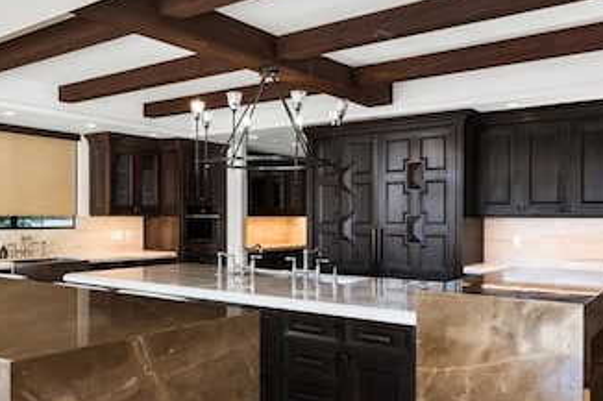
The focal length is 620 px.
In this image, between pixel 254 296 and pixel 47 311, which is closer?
pixel 47 311

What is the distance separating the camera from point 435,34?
172 inches

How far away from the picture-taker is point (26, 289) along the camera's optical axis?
9.07 ft

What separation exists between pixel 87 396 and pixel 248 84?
4198mm

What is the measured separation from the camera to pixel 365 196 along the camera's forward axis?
6548 millimetres

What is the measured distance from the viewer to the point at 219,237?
7864 mm

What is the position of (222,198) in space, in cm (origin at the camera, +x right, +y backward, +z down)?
(-103, -791, -1)

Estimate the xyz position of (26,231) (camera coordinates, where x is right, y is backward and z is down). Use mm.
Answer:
(-3020, -6450, 342)

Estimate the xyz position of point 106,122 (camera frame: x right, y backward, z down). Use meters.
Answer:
(-2.08, -6.41, -0.82)

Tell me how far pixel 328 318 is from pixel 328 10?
180 centimetres

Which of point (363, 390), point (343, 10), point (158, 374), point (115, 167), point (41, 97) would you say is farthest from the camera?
point (115, 167)

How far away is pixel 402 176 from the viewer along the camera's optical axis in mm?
6293

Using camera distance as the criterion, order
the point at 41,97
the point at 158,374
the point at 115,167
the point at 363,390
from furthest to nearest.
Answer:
the point at 115,167 → the point at 41,97 → the point at 363,390 → the point at 158,374

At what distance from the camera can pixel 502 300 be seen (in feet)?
8.74

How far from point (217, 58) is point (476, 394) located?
8.59 feet

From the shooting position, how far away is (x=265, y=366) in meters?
3.45

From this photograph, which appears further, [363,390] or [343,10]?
[343,10]

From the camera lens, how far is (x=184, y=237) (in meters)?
7.42

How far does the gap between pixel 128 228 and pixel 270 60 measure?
4142 millimetres

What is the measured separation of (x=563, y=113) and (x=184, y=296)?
3.89 meters

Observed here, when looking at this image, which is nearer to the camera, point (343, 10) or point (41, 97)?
point (343, 10)

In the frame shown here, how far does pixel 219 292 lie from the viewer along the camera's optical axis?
349 centimetres

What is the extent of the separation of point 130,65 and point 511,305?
3464mm
